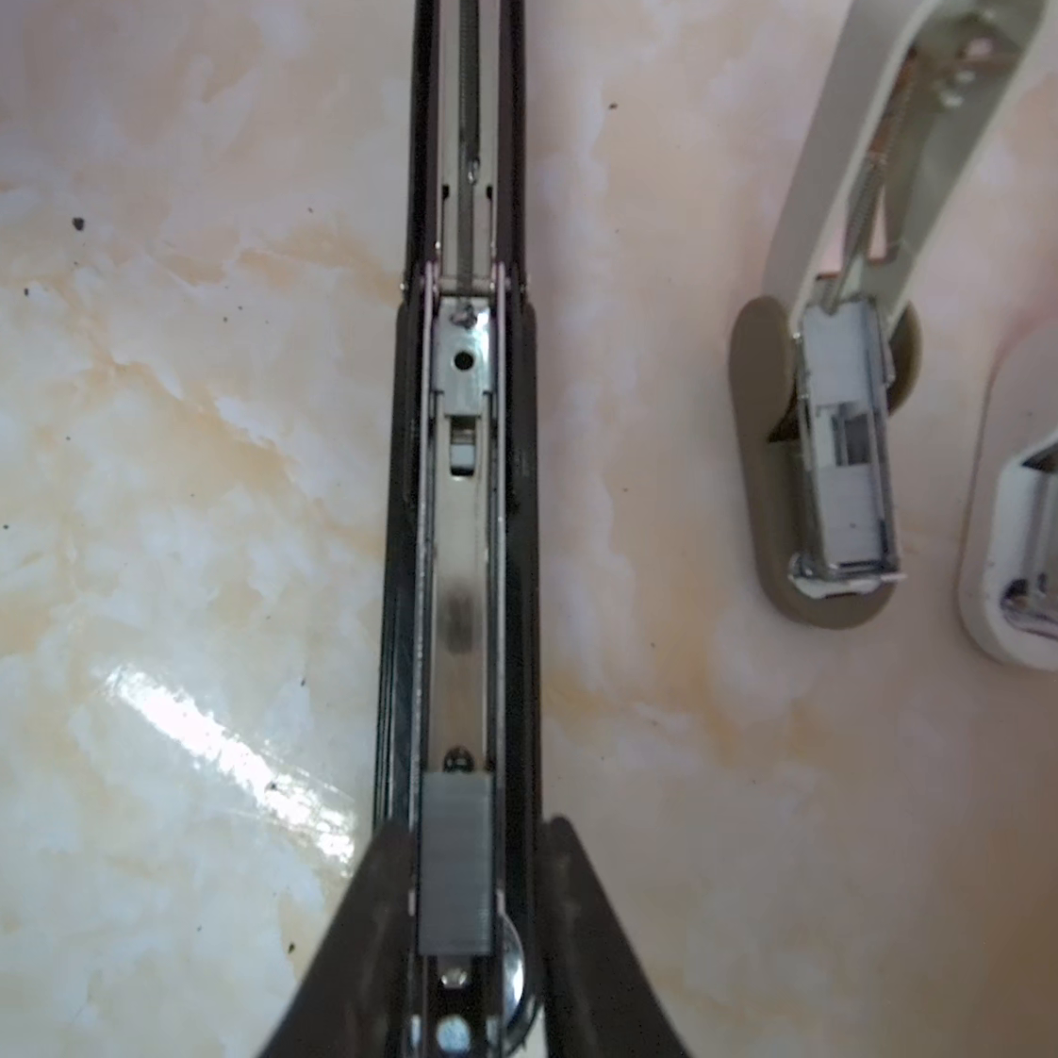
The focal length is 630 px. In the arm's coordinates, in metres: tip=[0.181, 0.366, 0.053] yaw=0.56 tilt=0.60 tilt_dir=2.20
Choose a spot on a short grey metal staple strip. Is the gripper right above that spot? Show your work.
Short grey metal staple strip: at (455, 883)
Going straight down, the gripper lands at: (464, 840)
Gap right in the image ≈ -0.001 m
Gap up in the image ≈ -0.006 m
Image right, in the arm's axes = (cos(yaw), sin(yaw)) = (cos(0.56), sin(0.56)) = (0.847, 0.531)
Image up, in the arm's axes = (-sin(yaw), cos(yaw)) = (-0.531, 0.847)
Move = gap right · image right + gap up · image up = -0.001 · (0.847, 0.531) + (-0.006) · (-0.531, 0.847) = (0.002, -0.006) m
New position = tip + move = (0.181, 0.366) + (0.002, -0.006) = (0.183, 0.360) m
Distance to move = √(0.002² + (-0.006)²) = 0.006 m
Lined up (within 0.02 m)? 0.006 < 0.02, so yes
